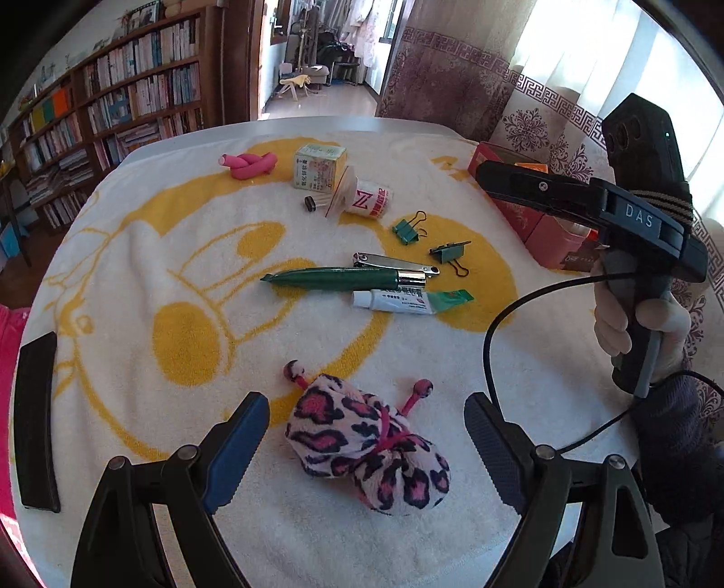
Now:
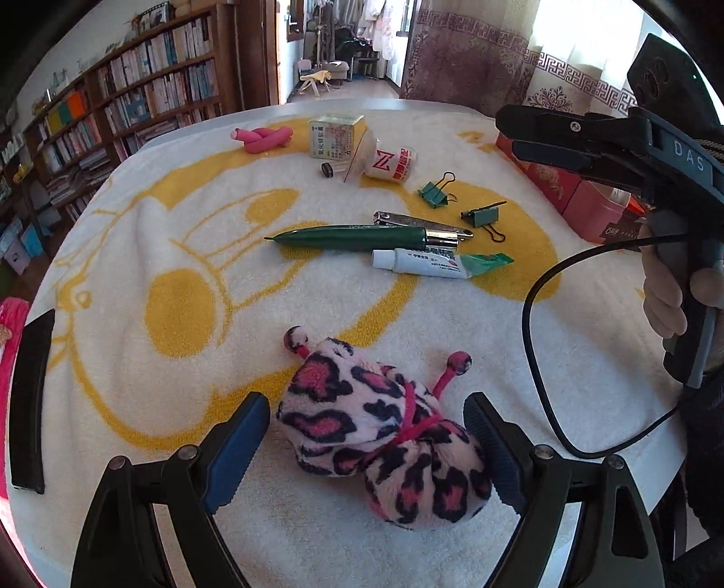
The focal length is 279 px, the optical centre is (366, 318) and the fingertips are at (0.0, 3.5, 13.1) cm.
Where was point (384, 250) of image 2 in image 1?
[363, 291]
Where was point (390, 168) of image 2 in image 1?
[368, 207]
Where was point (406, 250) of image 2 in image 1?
[381, 291]
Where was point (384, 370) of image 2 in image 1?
[365, 398]
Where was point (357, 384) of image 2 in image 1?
[346, 411]
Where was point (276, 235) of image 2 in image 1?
[269, 275]
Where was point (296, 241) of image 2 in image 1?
[287, 282]
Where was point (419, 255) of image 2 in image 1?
[392, 296]
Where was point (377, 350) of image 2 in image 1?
[357, 378]
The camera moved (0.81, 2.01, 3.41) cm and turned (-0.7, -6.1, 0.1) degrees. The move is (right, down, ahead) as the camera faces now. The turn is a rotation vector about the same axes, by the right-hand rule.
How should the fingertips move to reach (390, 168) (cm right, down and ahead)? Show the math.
Match in image 1: (368, 207)
Lens distortion: too large to triangulate
Depth: about 21.7 cm
Right of the camera: about 2.1 cm
Down from the camera: about -13.1 cm
Offset = (right, down, depth) - fingertips = (2.1, -13.1, 21.7) - (0.0, 3.5, 13.1) = (2.1, -16.6, 8.6) cm
Is that point where the fingertips would close? no
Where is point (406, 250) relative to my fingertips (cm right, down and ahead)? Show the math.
Match in image 1: (381, 291)
Lens distortion: small
Corrected for the turn = (381, 291) rotated by (0.7, 6.1, -0.1) degrees = (411, 287)
Shift in y = 287 - 250 = 37 px
Pixels from centre = 287 - 318 = -31 px
Depth = (focal length * move down - pixels from centre * move ahead) / shift = (279 * 2.01 - (-31) * 3.41) / 37 = (560.79 - (-105.71)) / 37 = 666.5 / 37 = 18.0 cm
Right of the camera: about 2.7 cm
Down from the camera: about -4.5 cm
Offset = (right, down, depth) - fingertips = (2.7, -4.5, 18.0) - (0.0, 3.5, 13.1) = (2.7, -8.0, 4.9) cm
Is that point where the fingertips would close? no
